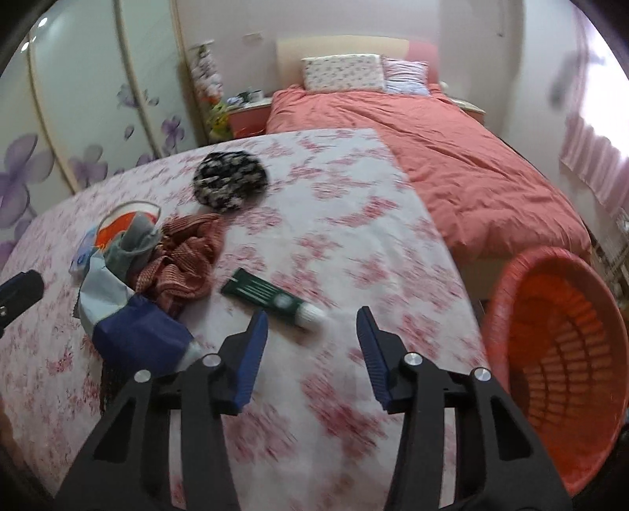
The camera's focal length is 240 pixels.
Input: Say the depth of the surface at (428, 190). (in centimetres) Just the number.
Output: 63.9
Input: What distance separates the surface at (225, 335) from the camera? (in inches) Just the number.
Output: 5.8
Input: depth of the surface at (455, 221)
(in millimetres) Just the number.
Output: 557
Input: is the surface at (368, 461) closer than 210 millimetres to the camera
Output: Yes.
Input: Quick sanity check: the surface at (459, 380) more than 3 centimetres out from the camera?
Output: Yes.
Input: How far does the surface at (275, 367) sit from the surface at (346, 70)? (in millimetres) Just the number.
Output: 2154
